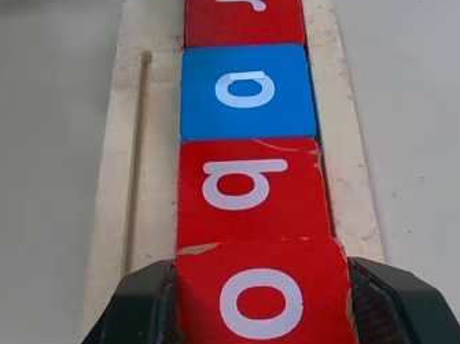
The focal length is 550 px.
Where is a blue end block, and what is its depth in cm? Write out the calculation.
Pixel: (245, 92)
Edge pixels: (181, 94), (310, 90)
Size in pixels = √((310 - 181)² + (94 - 90)²) = 129 px
Actual size ≈ 3.1 cm
Distance = focal length · actual size / size in pixels = 550 · 3.1 / 129 = 13.2 cm
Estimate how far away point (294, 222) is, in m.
0.109
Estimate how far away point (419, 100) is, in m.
0.146
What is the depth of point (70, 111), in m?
0.144
